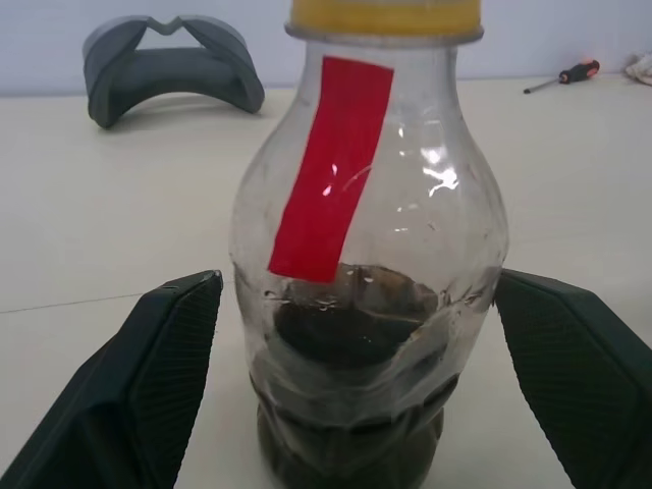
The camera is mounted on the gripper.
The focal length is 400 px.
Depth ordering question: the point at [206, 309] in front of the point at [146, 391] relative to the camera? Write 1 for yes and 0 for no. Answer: 0
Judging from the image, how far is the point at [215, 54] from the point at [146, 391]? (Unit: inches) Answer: 14.7 in
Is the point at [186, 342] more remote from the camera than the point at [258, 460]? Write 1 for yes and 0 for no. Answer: 0
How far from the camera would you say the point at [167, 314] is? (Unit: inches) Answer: 2.8 in
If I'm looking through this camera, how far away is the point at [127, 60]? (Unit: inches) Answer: 13.9 in
